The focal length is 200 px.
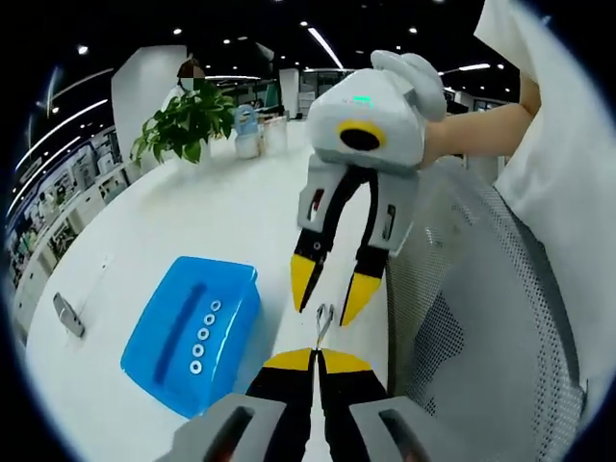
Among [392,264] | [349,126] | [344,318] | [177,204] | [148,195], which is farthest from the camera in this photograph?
[148,195]

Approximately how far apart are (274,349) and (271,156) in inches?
25.40

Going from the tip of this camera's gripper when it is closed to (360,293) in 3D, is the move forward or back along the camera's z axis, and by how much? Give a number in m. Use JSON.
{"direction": "forward", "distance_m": 0.026}

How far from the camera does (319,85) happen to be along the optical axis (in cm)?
403.2

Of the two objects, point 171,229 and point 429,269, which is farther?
point 171,229

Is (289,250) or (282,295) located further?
(289,250)

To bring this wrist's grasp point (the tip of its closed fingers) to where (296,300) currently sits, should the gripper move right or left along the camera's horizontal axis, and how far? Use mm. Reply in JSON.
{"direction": "left", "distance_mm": 22}

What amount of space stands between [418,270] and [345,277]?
0.102 meters

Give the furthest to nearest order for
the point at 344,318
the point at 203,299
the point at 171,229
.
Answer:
the point at 171,229 > the point at 203,299 > the point at 344,318

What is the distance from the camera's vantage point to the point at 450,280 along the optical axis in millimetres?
201

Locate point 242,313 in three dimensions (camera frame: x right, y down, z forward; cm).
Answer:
(-7.5, 6.2, 18.0)

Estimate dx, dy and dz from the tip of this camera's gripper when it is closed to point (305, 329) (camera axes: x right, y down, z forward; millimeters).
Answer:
(-19, 29, 94)

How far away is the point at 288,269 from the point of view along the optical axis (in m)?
0.275

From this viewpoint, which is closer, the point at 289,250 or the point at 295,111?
the point at 289,250

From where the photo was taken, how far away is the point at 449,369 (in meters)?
0.140

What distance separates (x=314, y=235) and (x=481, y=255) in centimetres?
18.2

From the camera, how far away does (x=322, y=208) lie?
14.9 cm

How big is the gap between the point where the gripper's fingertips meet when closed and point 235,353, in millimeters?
108

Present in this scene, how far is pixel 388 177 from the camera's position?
13.5 cm

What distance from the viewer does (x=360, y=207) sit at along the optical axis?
0.392 m

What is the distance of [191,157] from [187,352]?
1.863 ft

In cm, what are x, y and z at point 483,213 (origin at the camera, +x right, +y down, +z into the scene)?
(19.7, -4.4, 18.2)

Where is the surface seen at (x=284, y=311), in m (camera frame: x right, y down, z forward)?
(-0.041, 0.072, 0.227)

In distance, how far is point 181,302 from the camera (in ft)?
0.693

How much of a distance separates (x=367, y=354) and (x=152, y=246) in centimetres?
42.8

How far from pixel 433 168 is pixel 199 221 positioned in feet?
1.471

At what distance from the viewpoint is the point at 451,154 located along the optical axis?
183mm
